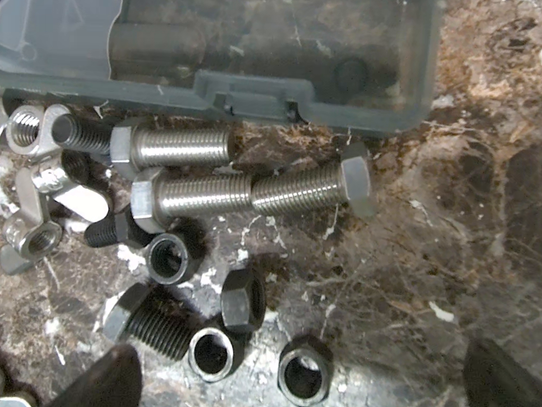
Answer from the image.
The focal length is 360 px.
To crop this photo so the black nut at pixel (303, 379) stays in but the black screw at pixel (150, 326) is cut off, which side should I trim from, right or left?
left
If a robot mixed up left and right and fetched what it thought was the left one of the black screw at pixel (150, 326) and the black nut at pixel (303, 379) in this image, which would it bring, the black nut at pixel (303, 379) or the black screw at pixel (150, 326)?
the black nut
